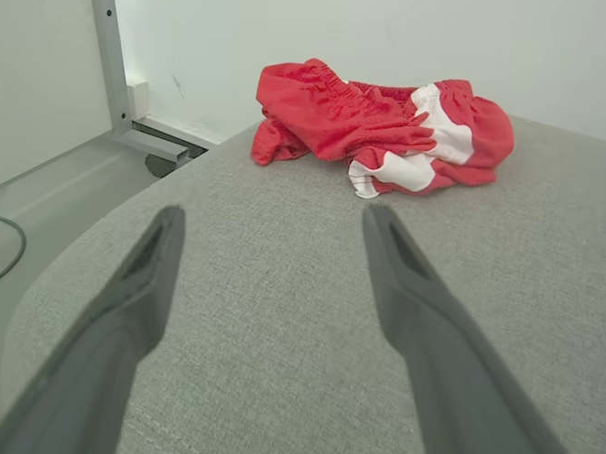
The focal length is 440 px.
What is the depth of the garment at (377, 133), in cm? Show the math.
Real size ≈ 19.8 cm
Edge pixels: (265, 118), (510, 152)
Size in pixels = √((510 − 265)² + (152 − 118)²) = 247 px
Distance from the camera = focal length × real size ÷ size in pixels = 440 × 19.8 ÷ 247 = 35.3 cm
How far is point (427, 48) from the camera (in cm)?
67.2
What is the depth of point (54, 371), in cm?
6.6
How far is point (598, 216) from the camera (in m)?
0.318
